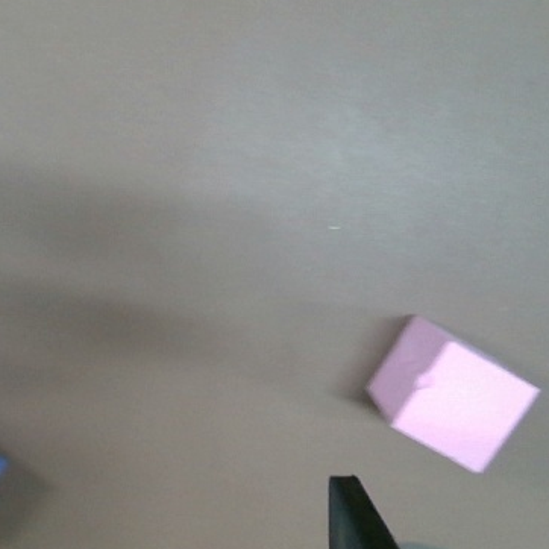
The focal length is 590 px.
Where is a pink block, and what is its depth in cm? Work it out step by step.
Position in the image: (437, 389)
Edge pixels: (419, 442), (477, 351)
Span in pixels = √((477 − 419)² + (442 − 351)²) = 108 px
True span ≈ 6.2 cm
Depth = focal length × true span / span in pixels = 590 × 6.2 / 108 = 33.9 cm
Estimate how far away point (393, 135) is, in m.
0.369
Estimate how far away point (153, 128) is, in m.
0.375
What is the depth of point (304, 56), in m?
0.364
